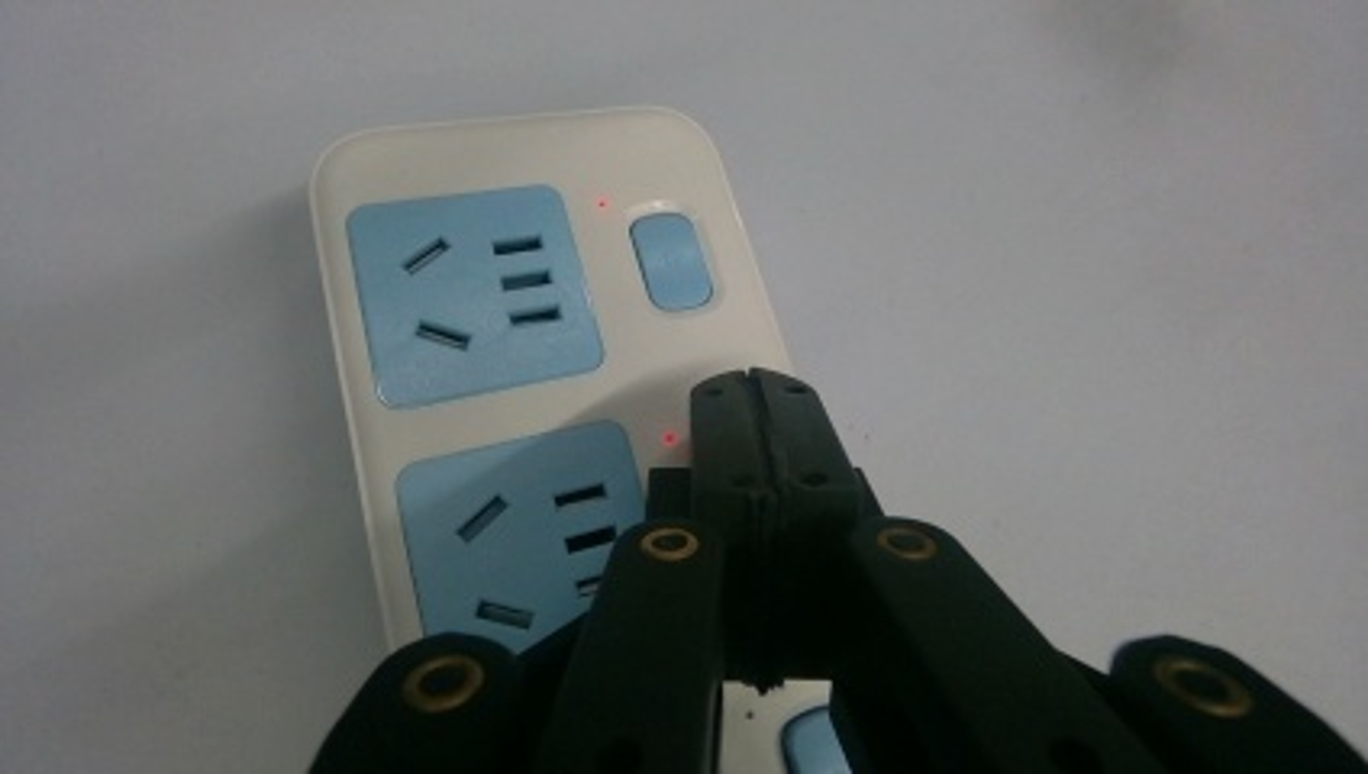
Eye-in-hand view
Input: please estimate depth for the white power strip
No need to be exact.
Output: 11 cm
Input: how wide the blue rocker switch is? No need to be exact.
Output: 1 cm
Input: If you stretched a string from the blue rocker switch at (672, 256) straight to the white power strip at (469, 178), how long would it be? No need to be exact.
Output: 4 cm
